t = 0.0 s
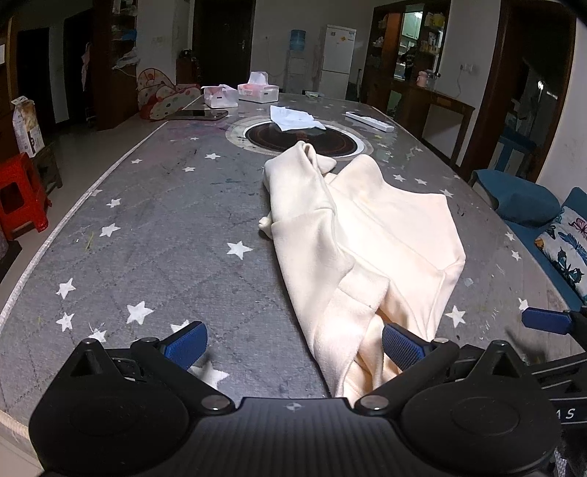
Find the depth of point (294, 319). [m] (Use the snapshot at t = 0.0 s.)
0.202 meters
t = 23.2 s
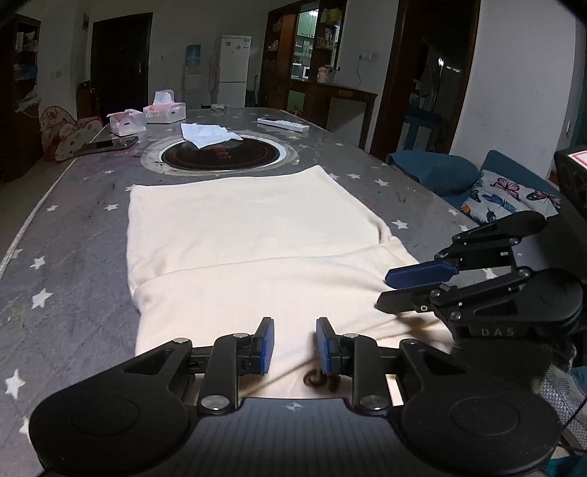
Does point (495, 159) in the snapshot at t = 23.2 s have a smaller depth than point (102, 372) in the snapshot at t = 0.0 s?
no
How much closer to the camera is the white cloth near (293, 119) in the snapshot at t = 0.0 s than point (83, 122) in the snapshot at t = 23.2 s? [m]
1.717 meters
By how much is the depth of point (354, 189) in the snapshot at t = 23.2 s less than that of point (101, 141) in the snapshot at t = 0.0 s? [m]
1.930 meters
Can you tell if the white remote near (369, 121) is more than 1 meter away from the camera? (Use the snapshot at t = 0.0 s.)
no
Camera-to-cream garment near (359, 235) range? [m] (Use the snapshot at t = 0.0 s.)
0.271 meters
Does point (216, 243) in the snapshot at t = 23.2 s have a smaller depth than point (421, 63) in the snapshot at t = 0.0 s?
yes
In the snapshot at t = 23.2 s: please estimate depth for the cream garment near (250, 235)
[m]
0.265 meters
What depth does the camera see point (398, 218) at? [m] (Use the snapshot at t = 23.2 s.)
0.352 meters
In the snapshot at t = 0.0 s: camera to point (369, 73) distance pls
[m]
3.683 meters
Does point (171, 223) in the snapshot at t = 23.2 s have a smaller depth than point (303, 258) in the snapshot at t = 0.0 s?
no
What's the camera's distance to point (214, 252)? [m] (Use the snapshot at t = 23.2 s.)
0.238 meters
